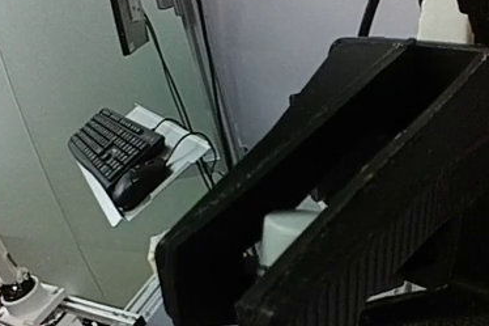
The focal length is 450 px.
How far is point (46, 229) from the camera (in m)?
1.83
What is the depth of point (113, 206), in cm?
67.9
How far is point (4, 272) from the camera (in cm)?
87.8
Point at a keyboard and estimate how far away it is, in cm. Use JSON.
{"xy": [110, 144], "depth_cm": 84.9}
